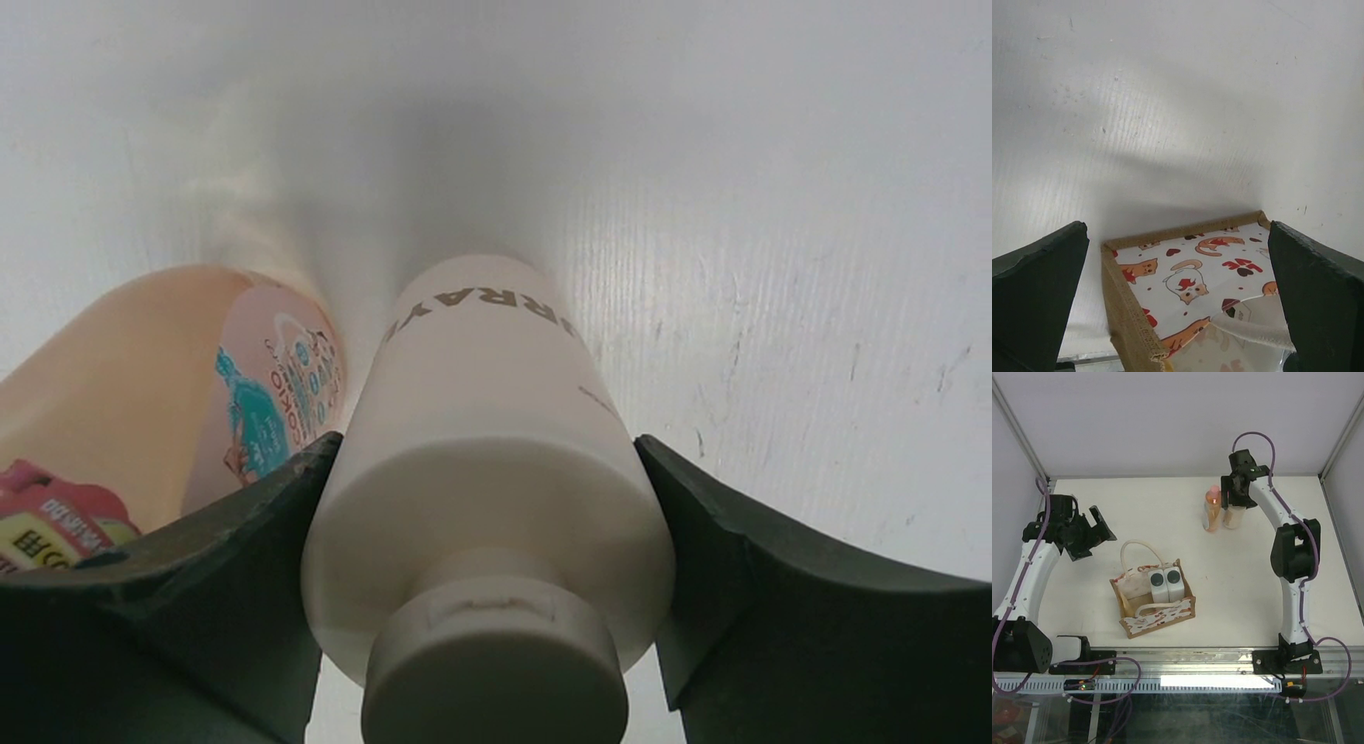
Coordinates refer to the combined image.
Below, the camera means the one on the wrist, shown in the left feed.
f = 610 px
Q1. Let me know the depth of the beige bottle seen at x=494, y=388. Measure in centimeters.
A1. Approximately 11.2cm

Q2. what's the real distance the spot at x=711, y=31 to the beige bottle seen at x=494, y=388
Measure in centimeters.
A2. Approximately 16.5cm

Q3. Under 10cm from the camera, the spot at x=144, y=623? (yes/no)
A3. Yes

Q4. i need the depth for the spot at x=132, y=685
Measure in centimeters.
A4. Approximately 6.3cm

